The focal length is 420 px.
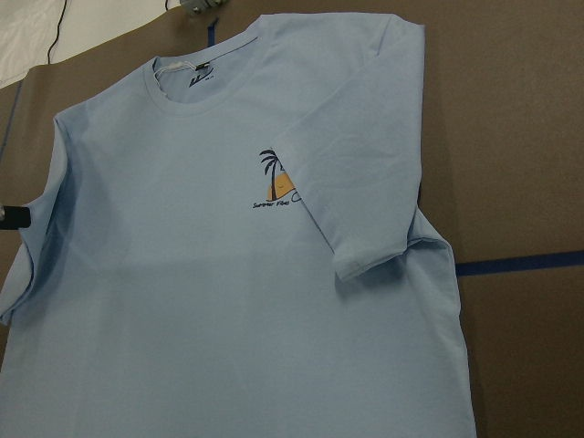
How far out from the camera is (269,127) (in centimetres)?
44.5

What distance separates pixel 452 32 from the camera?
1.279 feet

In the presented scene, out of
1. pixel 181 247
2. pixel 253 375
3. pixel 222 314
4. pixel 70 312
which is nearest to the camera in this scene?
pixel 253 375

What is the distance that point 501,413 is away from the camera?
278mm

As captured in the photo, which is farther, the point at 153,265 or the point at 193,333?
the point at 153,265

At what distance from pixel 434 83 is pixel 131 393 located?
40.7 centimetres

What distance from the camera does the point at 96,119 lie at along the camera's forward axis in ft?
1.91

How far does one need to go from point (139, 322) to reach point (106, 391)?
0.07 metres

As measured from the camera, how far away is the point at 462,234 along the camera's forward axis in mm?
326

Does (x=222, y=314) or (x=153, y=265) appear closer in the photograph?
(x=222, y=314)

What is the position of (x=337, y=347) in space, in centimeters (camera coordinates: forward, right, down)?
(33.8, 3.5, 10.4)

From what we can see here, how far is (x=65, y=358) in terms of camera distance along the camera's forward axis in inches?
18.09

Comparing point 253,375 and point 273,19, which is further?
point 273,19

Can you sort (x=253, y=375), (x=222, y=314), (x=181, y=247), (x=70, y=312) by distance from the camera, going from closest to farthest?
1. (x=253, y=375)
2. (x=222, y=314)
3. (x=181, y=247)
4. (x=70, y=312)

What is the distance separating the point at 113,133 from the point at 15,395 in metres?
0.33

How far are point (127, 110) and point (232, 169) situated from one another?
21.1 centimetres

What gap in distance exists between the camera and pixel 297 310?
14.29 inches

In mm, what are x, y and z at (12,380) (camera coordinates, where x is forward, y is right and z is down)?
(484, -324, 188)

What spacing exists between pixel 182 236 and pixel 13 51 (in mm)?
904

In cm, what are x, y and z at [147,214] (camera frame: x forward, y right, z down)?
(47.8, -16.5, -0.3)

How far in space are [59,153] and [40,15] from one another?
653 millimetres

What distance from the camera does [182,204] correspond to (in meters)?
0.46

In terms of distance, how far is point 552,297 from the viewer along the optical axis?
28.7 centimetres
